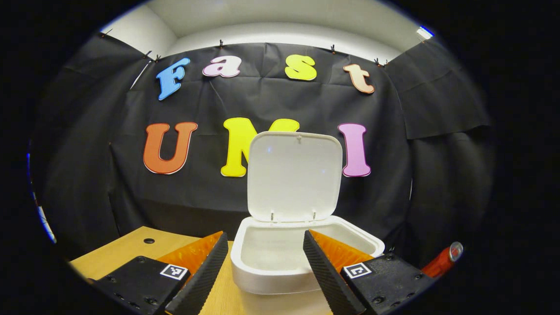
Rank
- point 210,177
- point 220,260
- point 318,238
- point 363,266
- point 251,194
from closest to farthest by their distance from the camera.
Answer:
point 363,266 < point 220,260 < point 318,238 < point 251,194 < point 210,177

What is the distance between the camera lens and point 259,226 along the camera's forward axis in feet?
0.886

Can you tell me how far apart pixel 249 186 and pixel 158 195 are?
1.862ft

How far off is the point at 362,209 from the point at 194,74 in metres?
1.162

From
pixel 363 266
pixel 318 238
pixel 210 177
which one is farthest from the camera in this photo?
pixel 210 177

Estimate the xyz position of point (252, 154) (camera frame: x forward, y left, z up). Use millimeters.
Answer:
(289, 52, 7)

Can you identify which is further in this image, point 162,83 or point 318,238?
point 162,83

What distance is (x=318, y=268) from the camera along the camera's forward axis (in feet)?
0.281

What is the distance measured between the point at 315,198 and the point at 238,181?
0.398 meters

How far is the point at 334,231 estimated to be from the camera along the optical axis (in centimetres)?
27.5

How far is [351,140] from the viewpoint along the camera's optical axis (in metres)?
0.658

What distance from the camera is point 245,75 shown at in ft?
2.289

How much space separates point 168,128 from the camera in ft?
1.999

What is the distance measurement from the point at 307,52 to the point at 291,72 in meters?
0.260

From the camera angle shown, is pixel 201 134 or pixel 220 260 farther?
pixel 201 134

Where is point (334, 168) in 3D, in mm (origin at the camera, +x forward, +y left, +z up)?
(306, -111, -24)

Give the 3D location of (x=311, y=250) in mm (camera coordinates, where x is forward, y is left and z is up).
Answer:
(112, -29, -90)

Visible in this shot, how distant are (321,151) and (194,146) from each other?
0.554 meters

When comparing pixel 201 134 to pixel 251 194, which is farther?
pixel 201 134

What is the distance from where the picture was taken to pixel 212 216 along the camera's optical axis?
0.576 metres

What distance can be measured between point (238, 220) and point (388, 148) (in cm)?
80.9

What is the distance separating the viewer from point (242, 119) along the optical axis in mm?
660

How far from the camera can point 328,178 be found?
305mm
